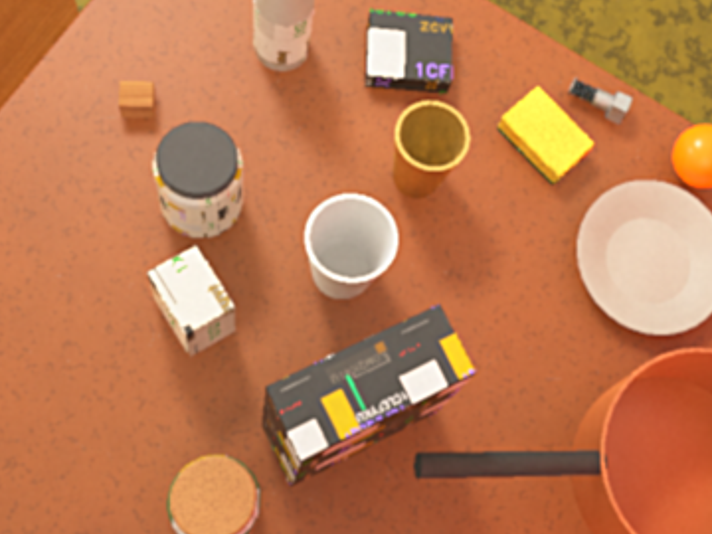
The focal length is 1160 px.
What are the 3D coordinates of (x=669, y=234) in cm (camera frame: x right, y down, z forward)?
(33.0, -3.3, 119.5)

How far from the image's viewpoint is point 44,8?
1.88 metres

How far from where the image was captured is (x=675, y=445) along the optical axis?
113.4 centimetres

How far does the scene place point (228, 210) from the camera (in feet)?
3.62

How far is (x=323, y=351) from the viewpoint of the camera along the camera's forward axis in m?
1.14

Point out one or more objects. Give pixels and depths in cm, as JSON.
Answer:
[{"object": "cup", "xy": [349, 244], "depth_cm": 115.8}, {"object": "box", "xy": [364, 394], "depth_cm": 91.8}, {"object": "block", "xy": [137, 97], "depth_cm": 115.9}]

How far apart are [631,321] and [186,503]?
0.46 metres

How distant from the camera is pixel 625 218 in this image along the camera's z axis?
3.915ft

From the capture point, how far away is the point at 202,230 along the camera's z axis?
3.697 ft

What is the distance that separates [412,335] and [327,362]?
7.0 cm

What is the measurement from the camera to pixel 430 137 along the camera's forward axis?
3.785ft

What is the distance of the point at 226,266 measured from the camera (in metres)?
1.15

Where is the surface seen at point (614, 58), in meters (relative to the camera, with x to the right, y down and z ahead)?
(0.500, -0.407, 2.207)
